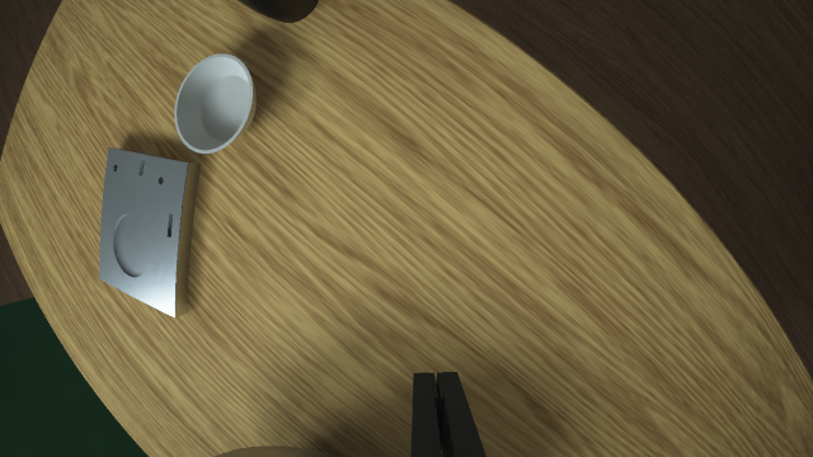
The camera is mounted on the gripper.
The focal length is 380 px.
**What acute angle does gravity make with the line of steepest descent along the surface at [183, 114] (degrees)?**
approx. 24 degrees

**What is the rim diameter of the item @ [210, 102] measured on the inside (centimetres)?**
approx. 6.3 cm

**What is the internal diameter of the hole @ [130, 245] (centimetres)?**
approx. 5.2 cm

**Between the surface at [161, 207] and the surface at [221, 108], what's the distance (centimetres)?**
approx. 8.6 cm

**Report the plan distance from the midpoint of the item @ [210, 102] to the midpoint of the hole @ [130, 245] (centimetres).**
approx. 13.9 cm

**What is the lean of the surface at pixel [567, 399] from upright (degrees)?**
approx. 90 degrees

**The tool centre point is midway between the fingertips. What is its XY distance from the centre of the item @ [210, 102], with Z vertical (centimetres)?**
approx. 20.1 cm

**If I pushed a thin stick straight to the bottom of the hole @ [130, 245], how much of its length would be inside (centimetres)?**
approx. 0.3 cm

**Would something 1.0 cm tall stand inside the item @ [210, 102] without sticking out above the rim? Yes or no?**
yes

